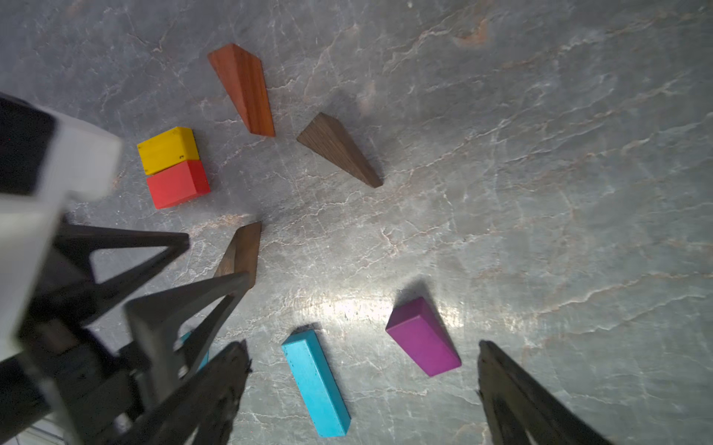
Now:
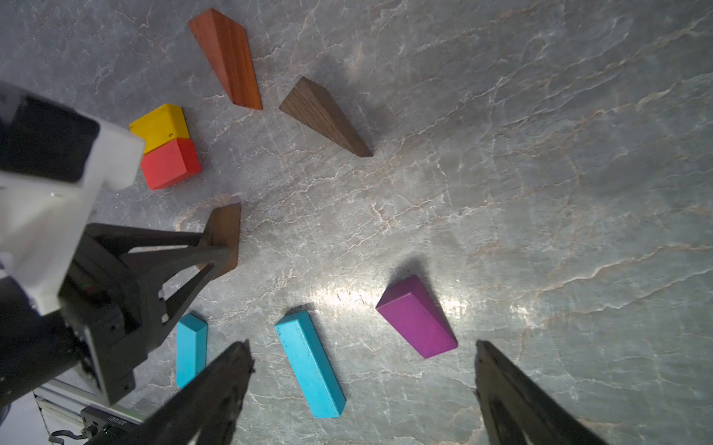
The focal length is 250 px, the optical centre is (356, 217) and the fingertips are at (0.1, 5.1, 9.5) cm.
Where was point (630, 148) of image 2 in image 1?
[616, 187]
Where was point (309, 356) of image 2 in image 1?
[316, 375]
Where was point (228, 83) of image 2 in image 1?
[246, 113]
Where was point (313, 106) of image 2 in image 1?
[330, 140]
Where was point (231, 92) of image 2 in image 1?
[248, 122]
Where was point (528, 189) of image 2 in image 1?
[527, 220]
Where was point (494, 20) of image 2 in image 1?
[497, 69]
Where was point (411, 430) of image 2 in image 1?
out of view
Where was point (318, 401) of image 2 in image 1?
[323, 419]
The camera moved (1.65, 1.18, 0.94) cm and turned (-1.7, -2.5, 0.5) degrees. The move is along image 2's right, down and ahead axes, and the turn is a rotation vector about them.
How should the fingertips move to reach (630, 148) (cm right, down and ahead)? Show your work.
Match in image 1: (616, 187)
Lens distortion: small
With the camera's turn undone = (616, 187) rotated by (1.7, 2.5, -0.5) degrees = (641, 175)
Parallax in y = 175 − 148 = 27 px
Pixels from centre = 175 − 217 = -42 px
Depth = (focal length × move down − pixels from centre × move ahead) / parallax = (250 × 1.18 − (-42) × 0.94) / 27 = (295 − (-39.48)) / 27 = 334.48 / 27 = 12.4 cm
Right of the camera ≈ 13.6 cm
Down from the camera ≈ -3.2 cm
Offset = (right, down, depth) − fingertips = (13.6, -3.2, 12.4) − (0.1, 5.1, 9.5) = (13.5, -8.3, 2.9) cm
Between the fingers? no
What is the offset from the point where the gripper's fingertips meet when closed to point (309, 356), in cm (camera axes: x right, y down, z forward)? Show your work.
Match in image 1: (316, 375)
Lens distortion: small
With the camera's turn undone = (316, 375) rotated by (1.7, 2.5, -0.5) degrees = (329, 364)
Parallax in x = 329 − 309 = 20 px
Pixels from centre = 329 − 356 = -27 px
Depth = (focal length × move right − pixels from centre × move ahead) / parallax = (250 × 1.65 − (-27) × 0.94) / 20 = (412.5 − (-25.38)) / 20 = 437.88 / 20 = 21.9 cm
Right of the camera ≈ -4.2 cm
Down from the camera ≈ 11.4 cm
Offset = (right, down, depth) − fingertips = (-4.2, 11.4, 21.9) − (0.1, 5.1, 9.5) = (-4.3, 6.3, 12.4) cm
Between the fingers? no
